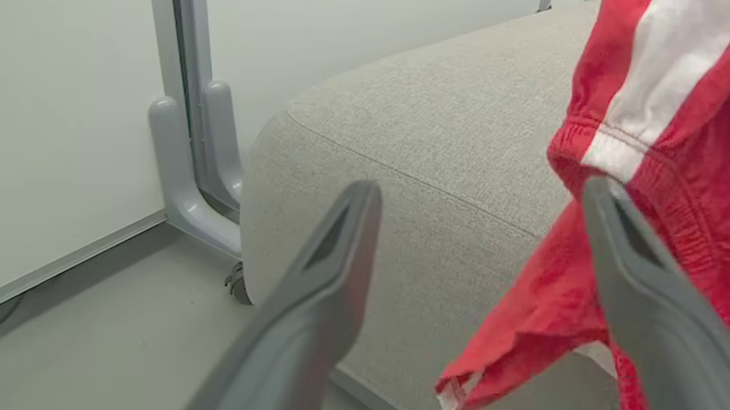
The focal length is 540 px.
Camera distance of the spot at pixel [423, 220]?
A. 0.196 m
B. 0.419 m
B

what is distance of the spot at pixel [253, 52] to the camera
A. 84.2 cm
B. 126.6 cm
A

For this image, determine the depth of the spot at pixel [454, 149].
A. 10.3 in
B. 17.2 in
B

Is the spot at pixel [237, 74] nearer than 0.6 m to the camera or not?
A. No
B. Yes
A

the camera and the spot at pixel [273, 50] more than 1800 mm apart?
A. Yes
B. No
B

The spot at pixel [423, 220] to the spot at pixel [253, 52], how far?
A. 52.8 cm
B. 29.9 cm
A

